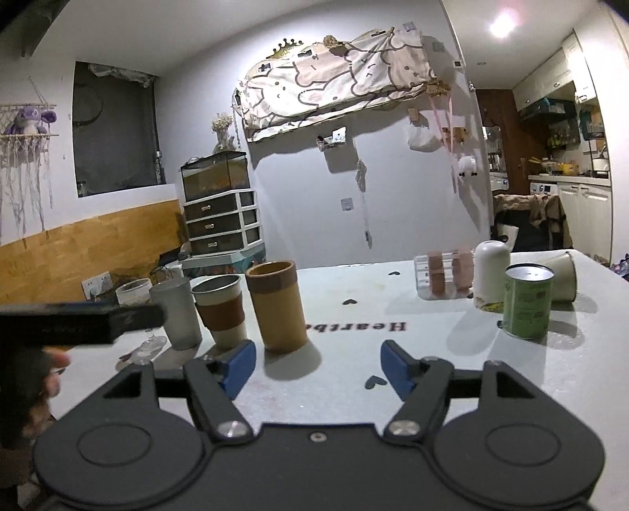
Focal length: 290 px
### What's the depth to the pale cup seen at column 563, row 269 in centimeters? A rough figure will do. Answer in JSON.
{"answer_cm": 32}

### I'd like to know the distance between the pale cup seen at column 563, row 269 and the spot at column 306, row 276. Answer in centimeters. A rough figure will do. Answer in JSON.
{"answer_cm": 57}

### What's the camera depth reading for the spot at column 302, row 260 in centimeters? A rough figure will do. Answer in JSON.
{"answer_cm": 144}

